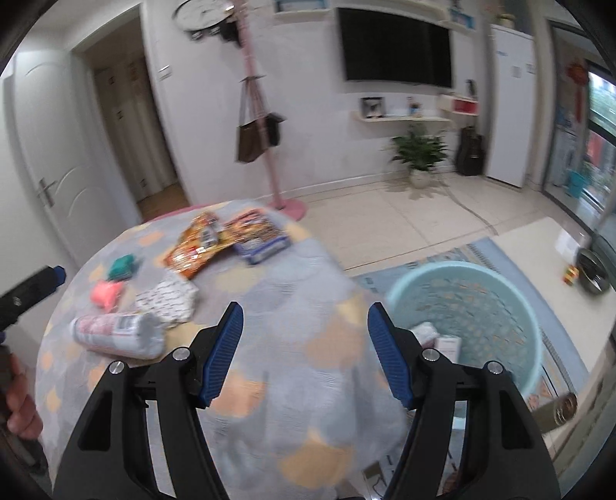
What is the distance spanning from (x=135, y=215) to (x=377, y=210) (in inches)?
89.40

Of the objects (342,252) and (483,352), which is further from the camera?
(342,252)

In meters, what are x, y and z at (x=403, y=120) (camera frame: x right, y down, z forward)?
(0.785, -1.059, 1.626)

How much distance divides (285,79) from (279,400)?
68.06 inches

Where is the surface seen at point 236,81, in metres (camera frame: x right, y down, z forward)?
(-0.475, -1.128, 1.240)

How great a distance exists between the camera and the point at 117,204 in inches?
62.69

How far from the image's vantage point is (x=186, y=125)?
134.6 cm

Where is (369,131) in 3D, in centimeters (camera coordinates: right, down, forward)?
(48.3, -92.9, 165.1)

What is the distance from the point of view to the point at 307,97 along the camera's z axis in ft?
4.660

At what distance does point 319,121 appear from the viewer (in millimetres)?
1551

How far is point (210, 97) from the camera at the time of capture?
1.265m

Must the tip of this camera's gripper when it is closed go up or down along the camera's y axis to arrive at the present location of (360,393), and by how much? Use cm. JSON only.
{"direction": "down", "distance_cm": 7.8}

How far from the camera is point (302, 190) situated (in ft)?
6.121

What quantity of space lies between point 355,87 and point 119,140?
9.177ft

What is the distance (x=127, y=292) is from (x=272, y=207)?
1.532m

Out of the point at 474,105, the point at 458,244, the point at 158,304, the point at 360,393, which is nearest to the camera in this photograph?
the point at 360,393

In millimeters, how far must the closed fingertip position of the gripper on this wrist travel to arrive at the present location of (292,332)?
86

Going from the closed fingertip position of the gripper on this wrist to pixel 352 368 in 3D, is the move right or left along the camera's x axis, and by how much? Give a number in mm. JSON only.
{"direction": "right", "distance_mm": 35}

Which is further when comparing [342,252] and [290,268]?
[342,252]

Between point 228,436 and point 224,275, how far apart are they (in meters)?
0.182

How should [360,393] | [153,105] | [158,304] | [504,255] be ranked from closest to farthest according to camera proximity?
1. [360,393]
2. [158,304]
3. [504,255]
4. [153,105]

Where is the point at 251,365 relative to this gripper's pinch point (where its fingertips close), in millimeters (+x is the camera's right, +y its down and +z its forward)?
(-50, 64, 56)

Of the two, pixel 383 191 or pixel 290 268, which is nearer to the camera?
pixel 290 268

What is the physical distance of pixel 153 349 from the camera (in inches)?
7.13

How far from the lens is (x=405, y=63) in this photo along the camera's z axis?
1263 mm

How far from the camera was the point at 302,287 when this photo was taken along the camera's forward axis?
0.787ft

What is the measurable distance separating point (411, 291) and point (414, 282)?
1.6 centimetres
